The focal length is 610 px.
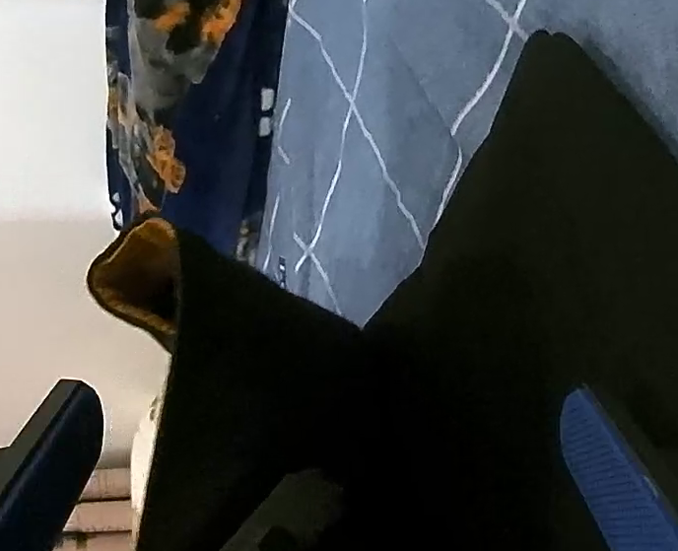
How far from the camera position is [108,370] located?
1095 millimetres

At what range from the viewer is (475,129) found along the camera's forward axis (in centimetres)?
23.7

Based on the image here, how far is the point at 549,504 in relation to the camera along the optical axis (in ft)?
0.613

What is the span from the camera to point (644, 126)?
0.145m

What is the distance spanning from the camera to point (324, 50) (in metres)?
0.398

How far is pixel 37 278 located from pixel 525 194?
0.882 meters

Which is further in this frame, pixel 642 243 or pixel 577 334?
pixel 577 334

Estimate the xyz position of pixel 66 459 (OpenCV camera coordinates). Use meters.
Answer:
(-0.046, 0.032, 0.093)

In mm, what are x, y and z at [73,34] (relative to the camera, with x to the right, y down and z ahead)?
(-315, -279, 624)

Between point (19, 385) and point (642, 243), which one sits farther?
point (19, 385)

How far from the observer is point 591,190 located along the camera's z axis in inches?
6.54

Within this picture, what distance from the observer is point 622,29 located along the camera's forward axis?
156mm

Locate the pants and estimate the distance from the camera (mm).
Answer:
(579, 296), 175 mm

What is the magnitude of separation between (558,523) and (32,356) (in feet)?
3.454

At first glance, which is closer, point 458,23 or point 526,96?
point 526,96

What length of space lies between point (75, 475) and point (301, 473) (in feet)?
0.245

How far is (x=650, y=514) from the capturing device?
0.074 metres

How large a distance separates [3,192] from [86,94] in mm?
204
